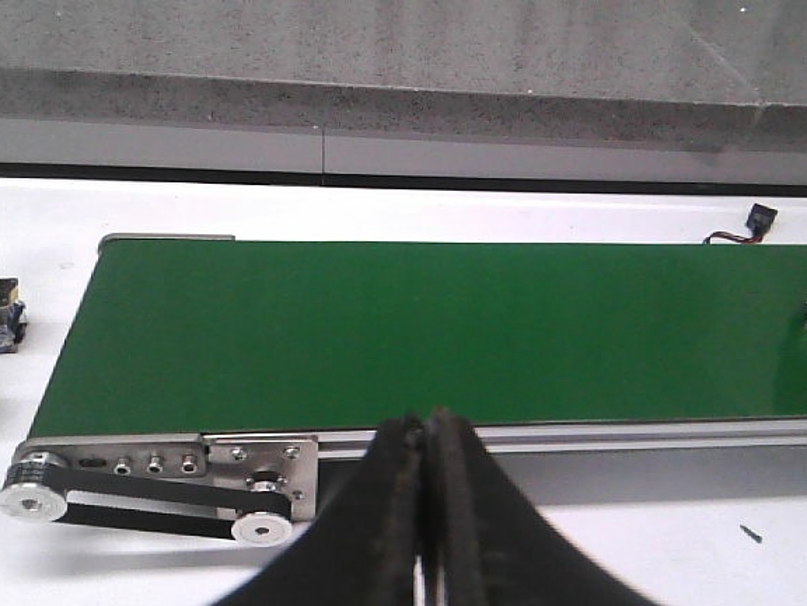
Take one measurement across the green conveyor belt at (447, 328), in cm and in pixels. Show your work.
True size ≈ 41.1 cm
Edges: (68, 339), (802, 319)
Size in pixels = sqrt((802 - 68)^2 + (339 - 319)^2) = 734 px
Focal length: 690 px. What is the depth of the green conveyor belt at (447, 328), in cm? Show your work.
Distance from the camera = focal length * true size / size in pixels = 690 * 41.1 / 734 = 38.6 cm
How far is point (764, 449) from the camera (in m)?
0.43
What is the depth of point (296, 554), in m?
0.07
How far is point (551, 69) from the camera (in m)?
0.60
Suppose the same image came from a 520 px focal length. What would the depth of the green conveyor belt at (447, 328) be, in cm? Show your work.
Distance from the camera = focal length * true size / size in pixels = 520 * 41.1 / 734 = 29.1 cm
